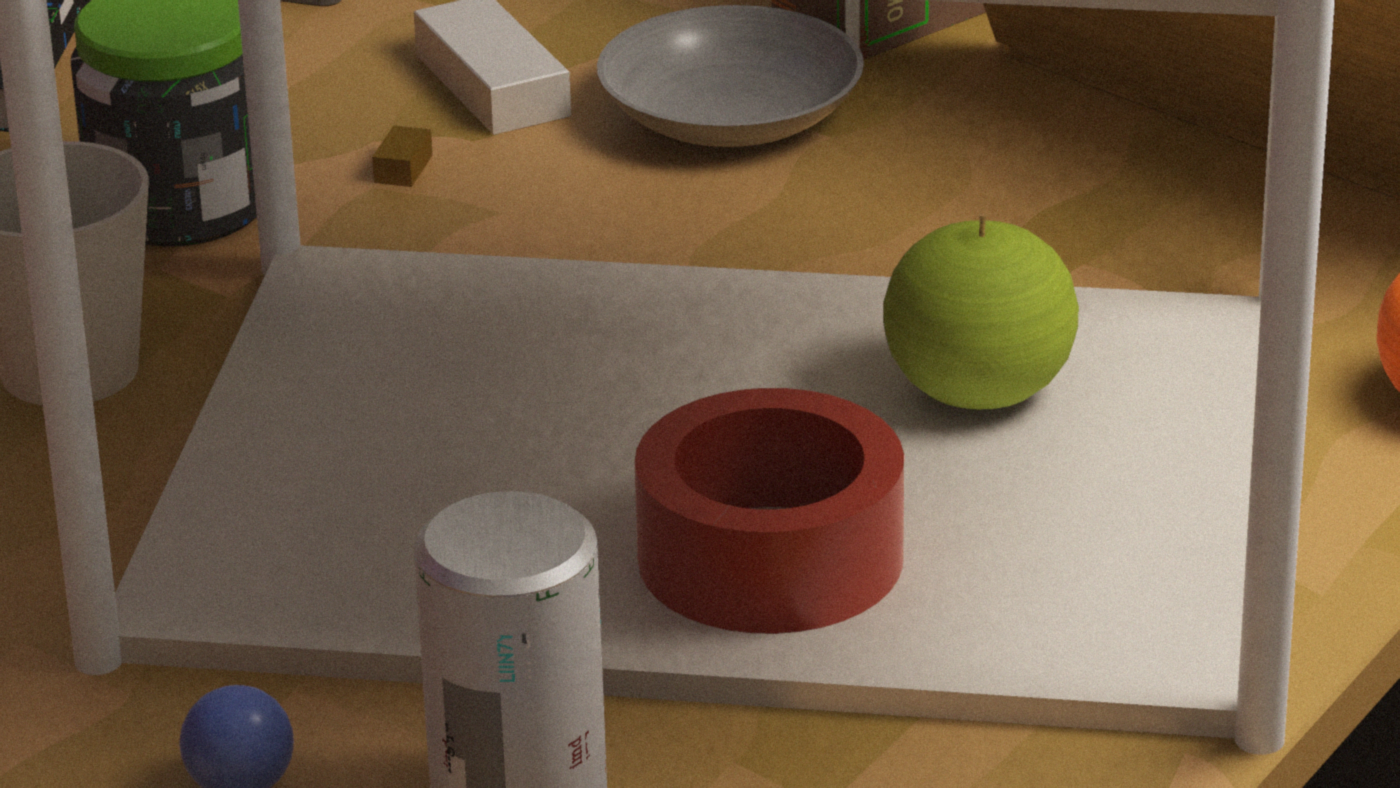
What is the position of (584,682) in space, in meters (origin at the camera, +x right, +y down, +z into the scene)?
(-0.042, 0.105, 1.474)

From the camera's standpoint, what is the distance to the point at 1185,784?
152.9 cm

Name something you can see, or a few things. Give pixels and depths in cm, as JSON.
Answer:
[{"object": "jar", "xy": [170, 109], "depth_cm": 185.7}]

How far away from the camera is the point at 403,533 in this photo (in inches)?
65.51

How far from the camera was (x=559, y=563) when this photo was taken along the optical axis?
1.446 metres

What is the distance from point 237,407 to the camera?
5.746 feet

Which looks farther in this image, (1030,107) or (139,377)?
(1030,107)

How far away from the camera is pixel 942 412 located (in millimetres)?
1736

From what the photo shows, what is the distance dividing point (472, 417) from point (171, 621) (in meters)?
0.188

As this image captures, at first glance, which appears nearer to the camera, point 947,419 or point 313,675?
point 313,675

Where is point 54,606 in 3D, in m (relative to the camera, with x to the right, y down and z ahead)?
(-0.262, 0.086, 1.647)

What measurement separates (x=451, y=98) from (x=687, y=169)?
142mm

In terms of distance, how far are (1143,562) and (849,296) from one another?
0.245m

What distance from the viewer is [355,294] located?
1833mm

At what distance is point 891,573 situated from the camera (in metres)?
1.617

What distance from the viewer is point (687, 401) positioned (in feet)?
5.734

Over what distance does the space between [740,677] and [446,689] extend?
5.87 inches

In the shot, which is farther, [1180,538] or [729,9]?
[729,9]
